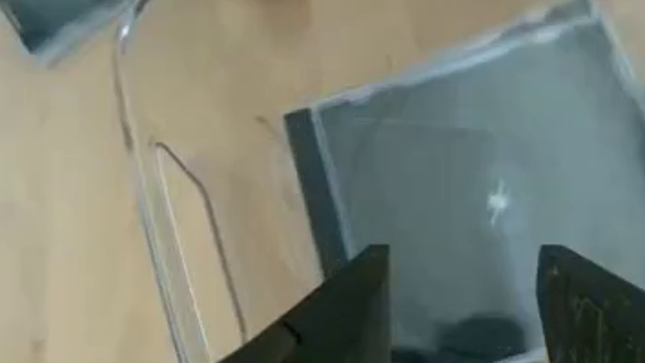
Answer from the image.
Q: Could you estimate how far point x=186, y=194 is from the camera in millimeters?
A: About 287 mm.
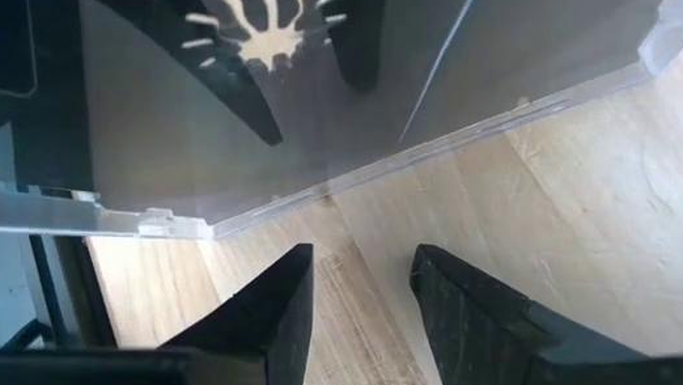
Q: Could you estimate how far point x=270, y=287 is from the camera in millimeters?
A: About 80 mm.
